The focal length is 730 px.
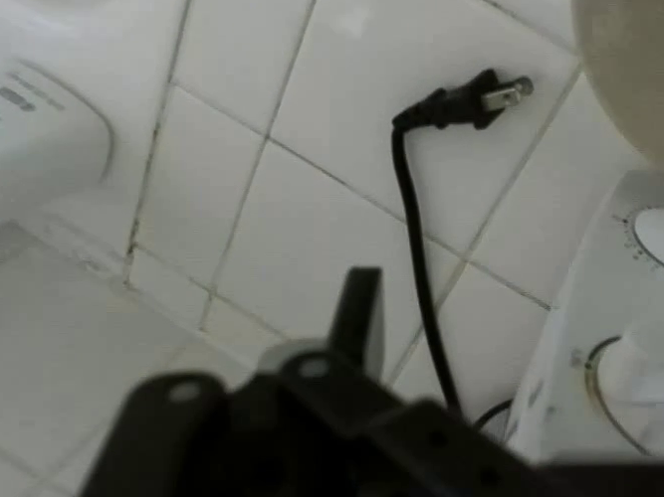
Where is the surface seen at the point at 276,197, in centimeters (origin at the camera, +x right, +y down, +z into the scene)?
(-2.7, -2.6, 37.2)

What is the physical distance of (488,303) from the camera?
34.4cm

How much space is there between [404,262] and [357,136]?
67 mm

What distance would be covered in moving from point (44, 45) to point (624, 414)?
0.348m

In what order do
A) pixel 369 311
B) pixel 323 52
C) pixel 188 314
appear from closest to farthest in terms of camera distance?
pixel 369 311 → pixel 323 52 → pixel 188 314

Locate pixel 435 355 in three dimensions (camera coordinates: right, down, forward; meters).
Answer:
(0.052, 0.054, 0.367)

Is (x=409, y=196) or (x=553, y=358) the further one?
(x=409, y=196)

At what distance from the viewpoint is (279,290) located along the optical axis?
40.2cm

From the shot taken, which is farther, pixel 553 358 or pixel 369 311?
pixel 553 358

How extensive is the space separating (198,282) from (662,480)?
0.359m

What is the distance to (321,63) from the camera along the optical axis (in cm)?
32.3

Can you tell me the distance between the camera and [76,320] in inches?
16.96

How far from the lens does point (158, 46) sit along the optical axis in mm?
360

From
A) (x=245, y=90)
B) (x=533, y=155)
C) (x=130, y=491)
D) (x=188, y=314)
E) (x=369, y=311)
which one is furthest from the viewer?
(x=188, y=314)

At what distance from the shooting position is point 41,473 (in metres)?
0.362

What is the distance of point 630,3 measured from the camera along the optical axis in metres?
0.216

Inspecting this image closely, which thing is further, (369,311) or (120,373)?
(120,373)

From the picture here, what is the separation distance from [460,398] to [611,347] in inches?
8.91

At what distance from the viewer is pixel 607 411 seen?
0.155m

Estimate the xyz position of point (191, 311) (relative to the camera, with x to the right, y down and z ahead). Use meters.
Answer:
(-0.079, 0.036, 0.442)

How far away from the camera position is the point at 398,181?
0.322 metres

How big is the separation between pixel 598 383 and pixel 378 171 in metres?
0.191

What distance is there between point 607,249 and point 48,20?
1.004 ft
